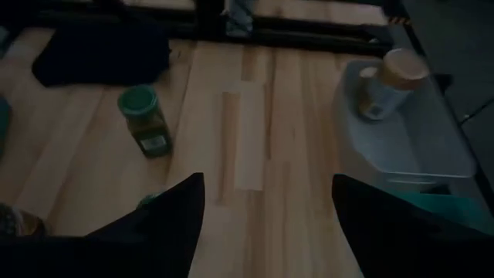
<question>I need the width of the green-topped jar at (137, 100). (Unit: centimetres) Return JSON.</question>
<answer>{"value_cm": 4.4}</answer>
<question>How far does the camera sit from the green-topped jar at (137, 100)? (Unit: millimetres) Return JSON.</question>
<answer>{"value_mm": 291}</answer>
